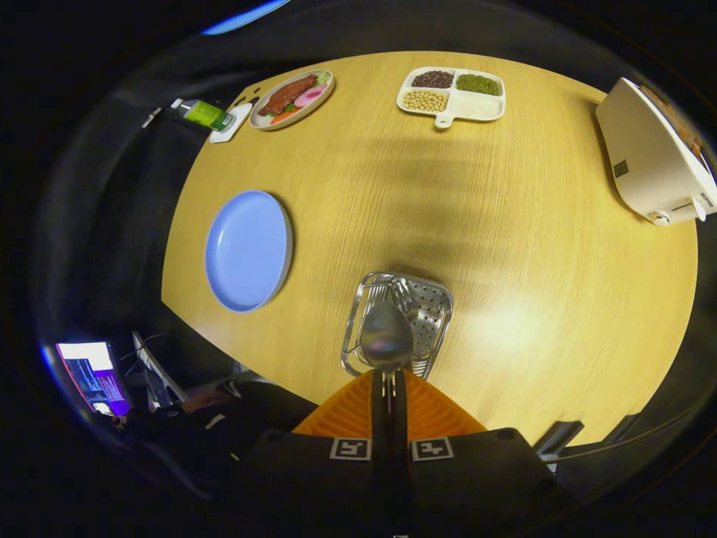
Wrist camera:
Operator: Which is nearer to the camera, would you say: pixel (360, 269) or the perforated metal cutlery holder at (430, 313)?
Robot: The perforated metal cutlery holder at (430, 313).
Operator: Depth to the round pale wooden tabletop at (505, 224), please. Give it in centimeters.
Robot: 23.5 cm.
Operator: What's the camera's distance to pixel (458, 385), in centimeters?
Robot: 24.8 cm.
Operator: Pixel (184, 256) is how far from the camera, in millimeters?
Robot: 482 mm.
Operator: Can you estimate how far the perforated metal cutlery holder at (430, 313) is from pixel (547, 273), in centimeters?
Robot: 14.6 cm.
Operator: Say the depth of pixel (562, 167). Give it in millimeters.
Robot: 199 mm.
